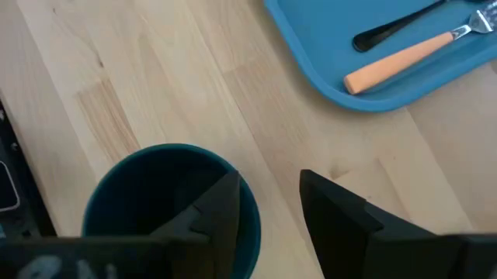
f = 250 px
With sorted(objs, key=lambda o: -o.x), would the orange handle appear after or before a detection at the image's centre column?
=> before
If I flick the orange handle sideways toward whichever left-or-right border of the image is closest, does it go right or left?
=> right
